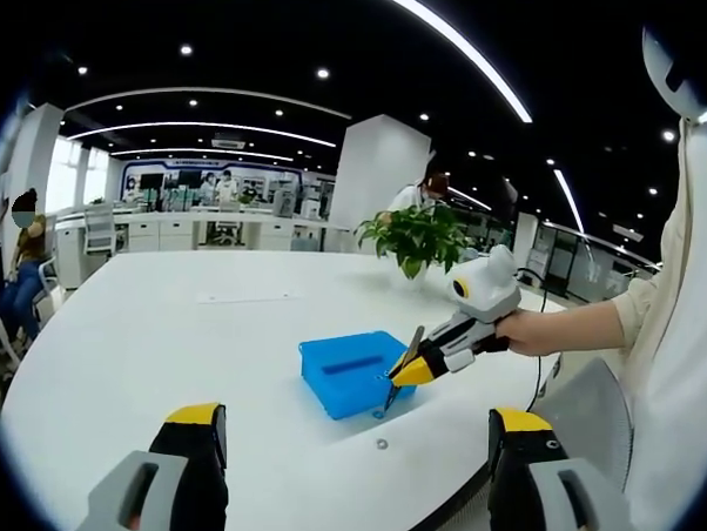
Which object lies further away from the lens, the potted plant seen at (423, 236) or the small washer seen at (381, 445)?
The potted plant.
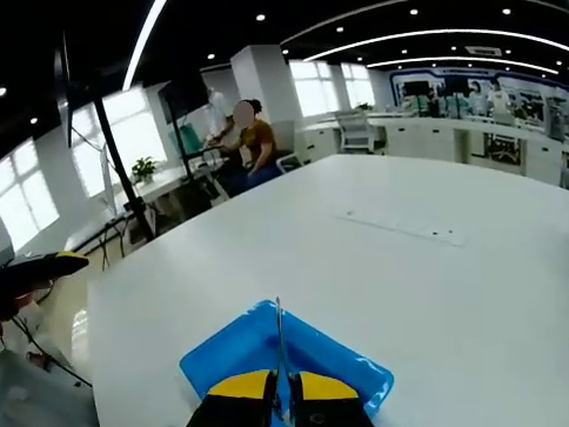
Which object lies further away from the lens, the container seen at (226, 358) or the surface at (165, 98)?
The surface at (165, 98).
